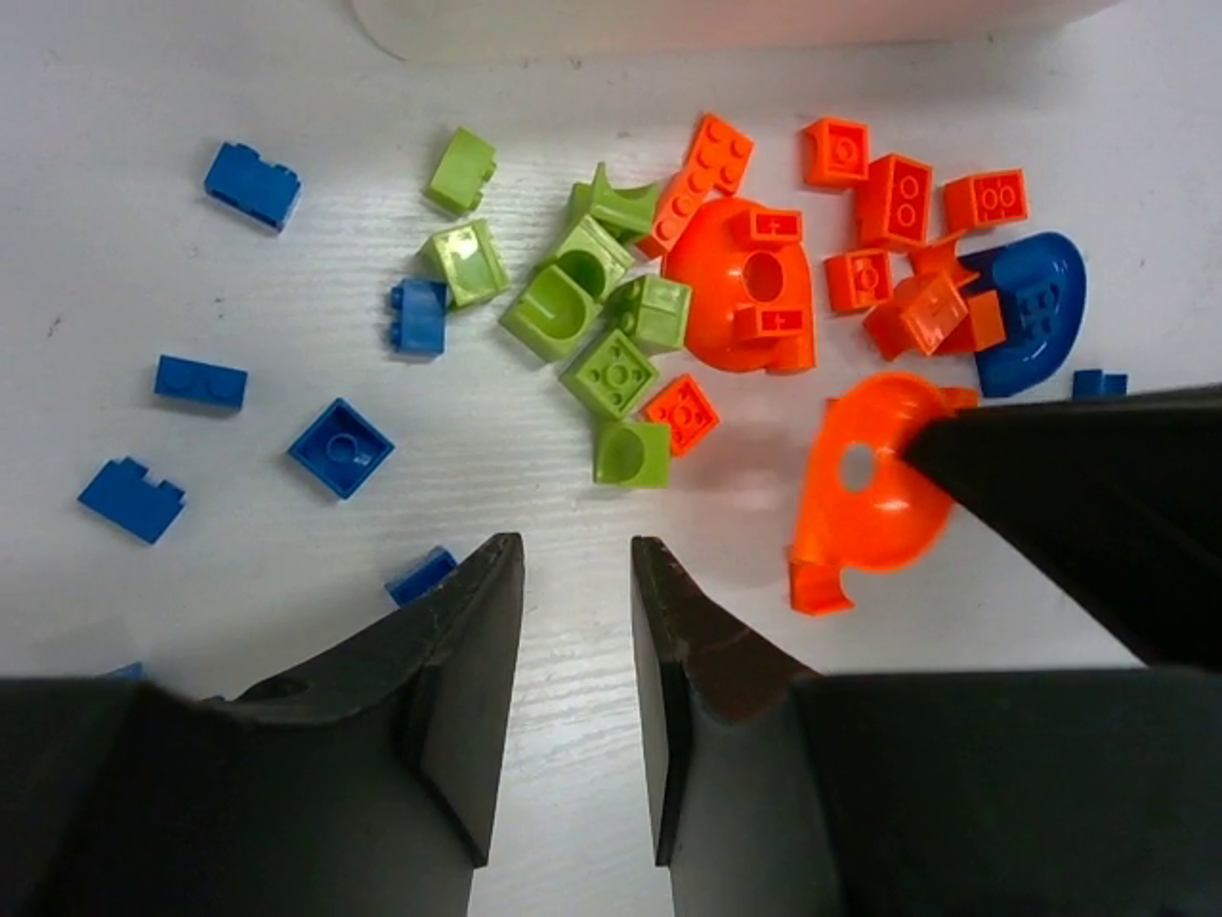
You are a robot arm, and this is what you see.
If a tool sweeps the lime green lego at (468, 161) leftward in the camera image, does the lime green lego at (468, 161) get closer to the small blue brick at (260, 190)? Answer: yes
When handing tools across in bottom-to-top image order, which of the lime green lego at (468, 161) or the green brick at (613, 373) passes over last? Answer: the lime green lego
To have a horizontal scan of the image reach the small blue brick at (260, 190) only after the lime green lego at (468, 161), should it begin at the left or right edge? Answer: right
